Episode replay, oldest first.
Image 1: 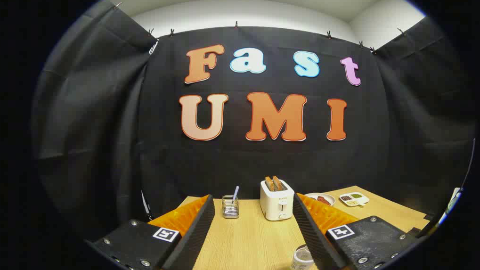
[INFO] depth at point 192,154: 862 mm.
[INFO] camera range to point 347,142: 872 mm.
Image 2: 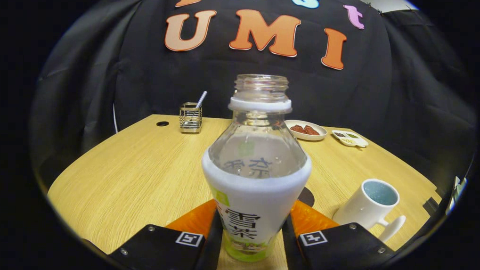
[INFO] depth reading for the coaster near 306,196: 246 mm.
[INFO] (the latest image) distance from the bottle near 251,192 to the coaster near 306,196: 238 mm.
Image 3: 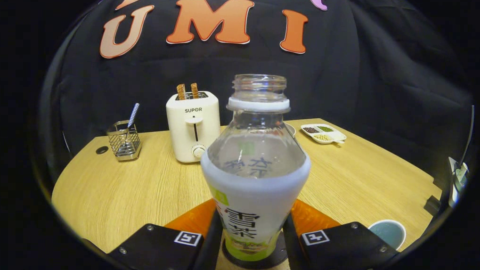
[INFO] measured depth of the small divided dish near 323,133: 535 mm.
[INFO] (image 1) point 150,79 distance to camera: 865 mm.
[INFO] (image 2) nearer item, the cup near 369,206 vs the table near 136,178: The cup.
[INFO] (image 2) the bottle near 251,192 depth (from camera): 65 mm.
